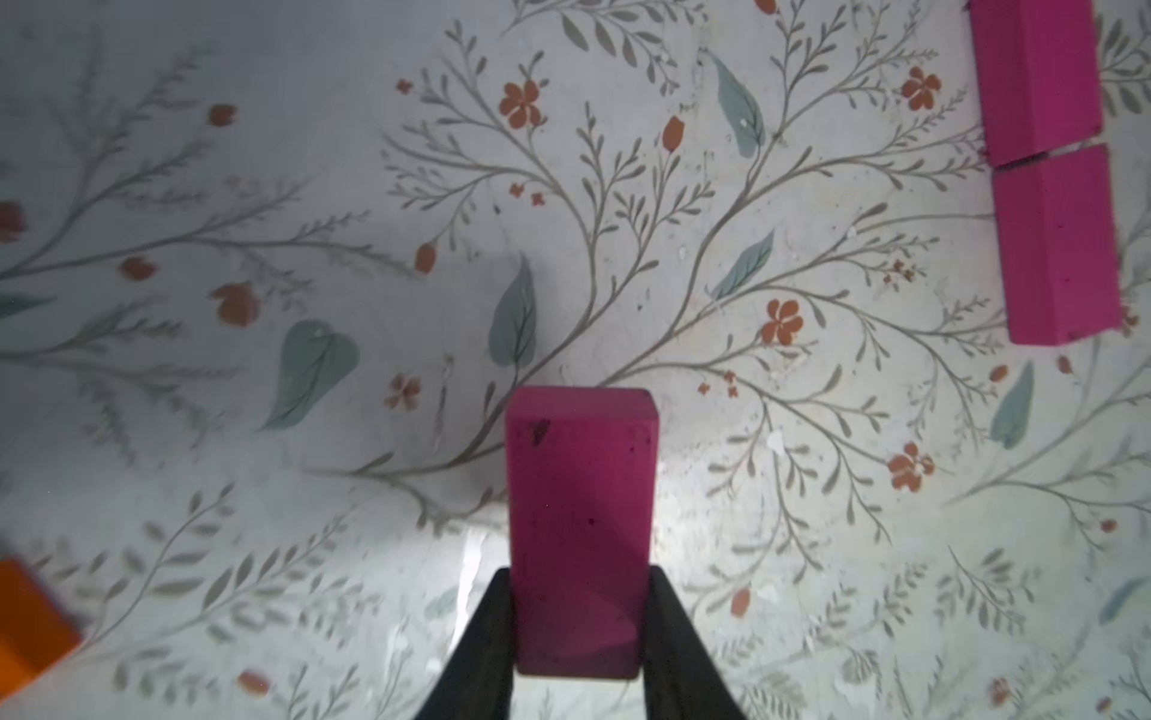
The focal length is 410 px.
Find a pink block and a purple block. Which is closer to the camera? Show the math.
Pink block: pixel (565, 628), depth ~ 8.0 cm
Purple block: pixel (1037, 63), depth ~ 12.6 cm
Depths: 8.0 < 12.6
Closer: pink block
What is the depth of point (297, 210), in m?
0.110
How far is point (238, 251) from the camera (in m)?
0.109
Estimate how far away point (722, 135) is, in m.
0.127
